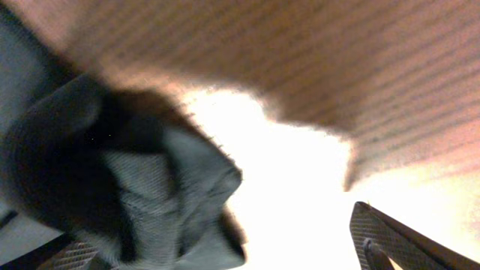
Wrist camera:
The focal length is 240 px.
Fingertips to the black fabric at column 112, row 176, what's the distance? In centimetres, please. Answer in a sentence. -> The straight-line distance between the gripper tips and the black fabric at column 112, row 176 is 5 cm.
